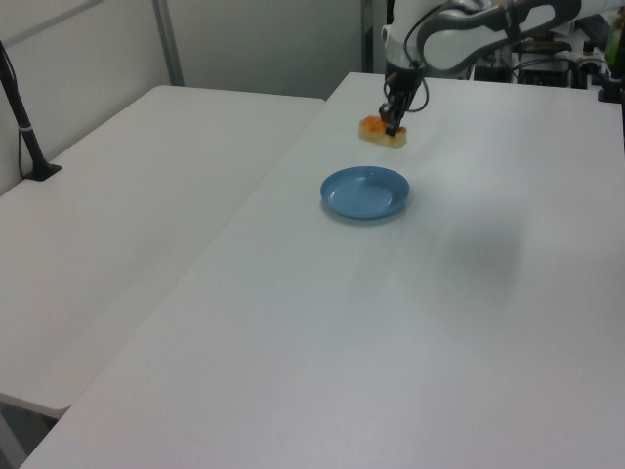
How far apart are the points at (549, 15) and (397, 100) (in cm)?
35.5
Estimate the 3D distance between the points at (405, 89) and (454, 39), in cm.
21.5
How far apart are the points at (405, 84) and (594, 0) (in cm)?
36.6
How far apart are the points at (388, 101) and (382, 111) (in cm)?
2.4
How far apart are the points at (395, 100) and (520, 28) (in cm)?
31.1
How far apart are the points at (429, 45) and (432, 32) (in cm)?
2.0
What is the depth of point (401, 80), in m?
1.151
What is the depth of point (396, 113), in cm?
122.6
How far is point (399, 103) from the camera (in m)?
1.205
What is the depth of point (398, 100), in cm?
119.5
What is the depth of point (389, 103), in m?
1.187
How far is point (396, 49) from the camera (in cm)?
110.6
